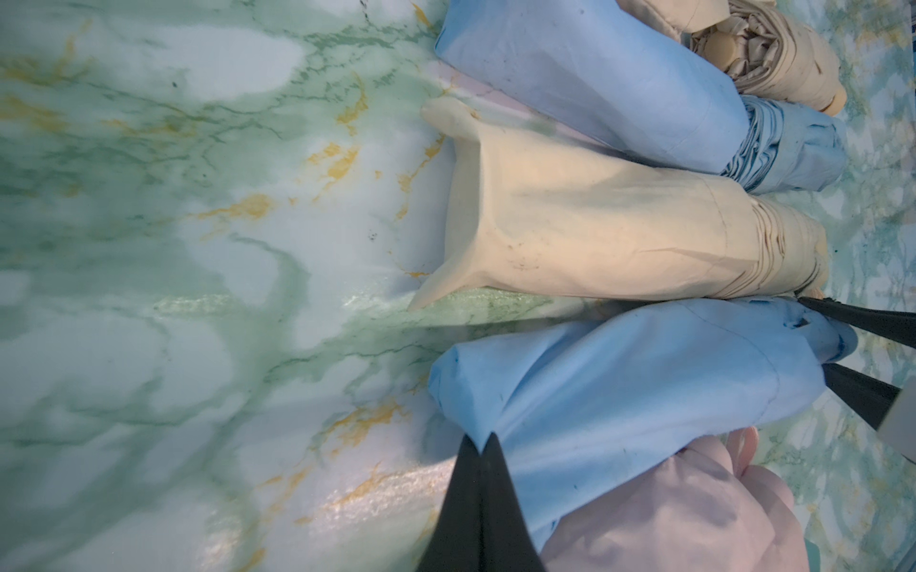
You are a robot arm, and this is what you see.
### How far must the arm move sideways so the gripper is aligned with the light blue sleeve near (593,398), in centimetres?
right by 5

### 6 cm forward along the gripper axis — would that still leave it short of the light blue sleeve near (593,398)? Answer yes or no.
No

